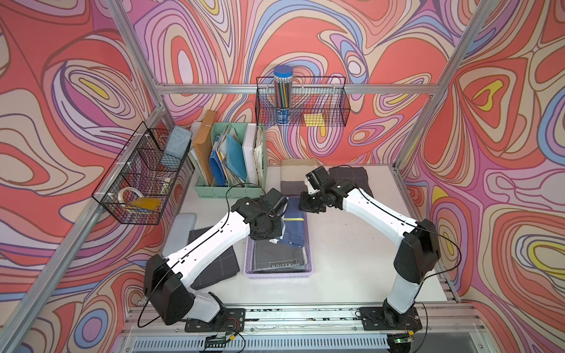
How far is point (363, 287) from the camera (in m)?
0.839
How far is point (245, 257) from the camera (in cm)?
81.4
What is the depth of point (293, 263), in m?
0.856
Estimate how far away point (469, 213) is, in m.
0.776
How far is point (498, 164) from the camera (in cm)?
67.0
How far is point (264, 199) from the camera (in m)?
0.603
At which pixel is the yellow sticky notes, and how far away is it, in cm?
(317, 120), 92.9 cm
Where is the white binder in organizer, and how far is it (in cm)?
(248, 146), 93.2 cm
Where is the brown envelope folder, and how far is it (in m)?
(204, 141), 0.846 m
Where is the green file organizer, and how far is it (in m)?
(238, 151), 0.954 m
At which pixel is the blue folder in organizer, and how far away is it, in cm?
(215, 163), 97.0 cm
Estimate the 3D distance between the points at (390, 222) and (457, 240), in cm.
55.1
